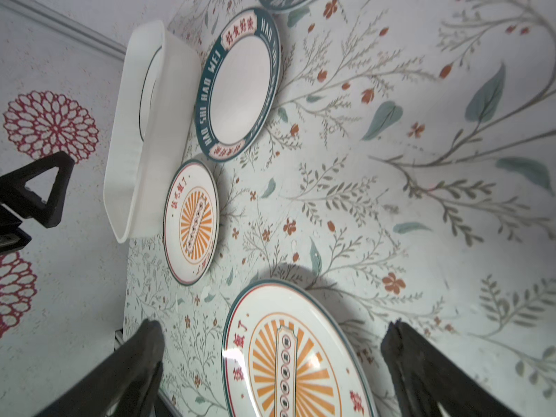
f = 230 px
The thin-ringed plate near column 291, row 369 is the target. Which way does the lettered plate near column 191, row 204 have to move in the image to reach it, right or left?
right
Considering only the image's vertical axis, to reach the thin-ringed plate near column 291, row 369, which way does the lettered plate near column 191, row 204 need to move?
down
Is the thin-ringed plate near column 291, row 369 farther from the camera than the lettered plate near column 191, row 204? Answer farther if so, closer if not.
closer
